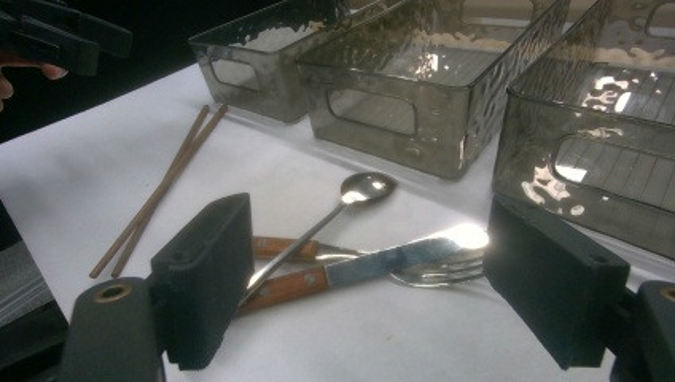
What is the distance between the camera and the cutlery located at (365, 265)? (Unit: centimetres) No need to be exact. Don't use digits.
twenty centimetres
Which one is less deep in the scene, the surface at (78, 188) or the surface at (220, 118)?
the surface at (78, 188)
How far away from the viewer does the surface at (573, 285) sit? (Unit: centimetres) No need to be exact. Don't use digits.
seven centimetres
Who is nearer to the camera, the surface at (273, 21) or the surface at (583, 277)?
the surface at (583, 277)
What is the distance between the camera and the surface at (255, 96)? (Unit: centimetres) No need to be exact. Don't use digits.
thirty-seven centimetres
